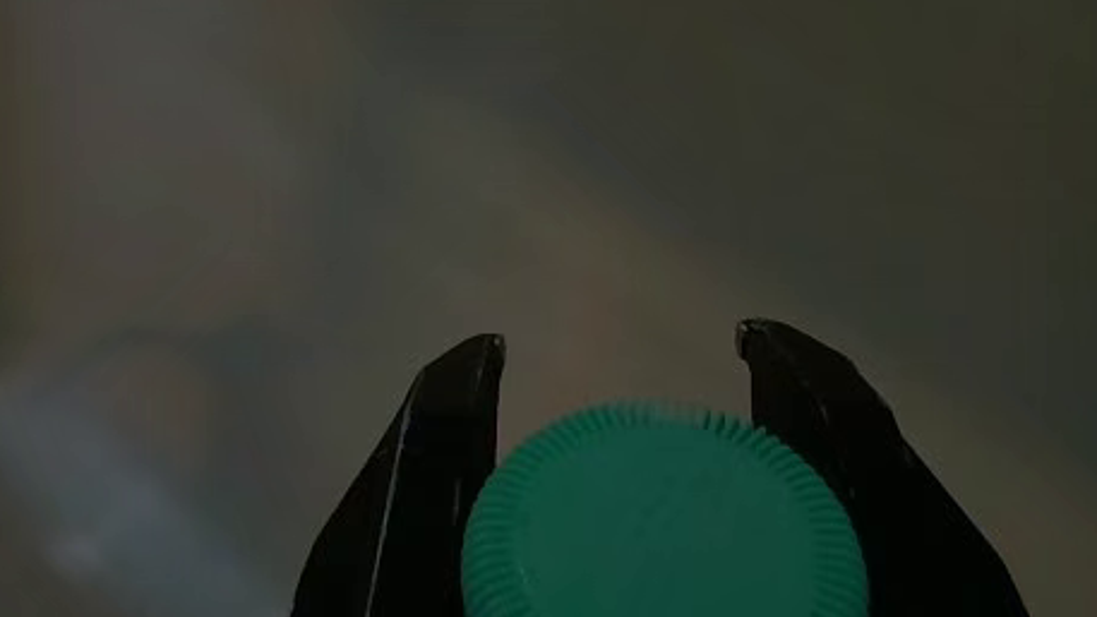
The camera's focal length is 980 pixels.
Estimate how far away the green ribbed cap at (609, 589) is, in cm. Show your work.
Physical size ≈ 2.7 cm
Endpoints: (464, 589), (865, 589)
Size in pixels = 865 - 464 = 401 px
Distance from the camera = focal length × physical size / size in pixels = 980 × 2.7 / 401 = 6.6 cm
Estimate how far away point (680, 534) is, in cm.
6.8
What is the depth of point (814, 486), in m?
0.072
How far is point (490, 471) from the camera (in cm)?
8.1
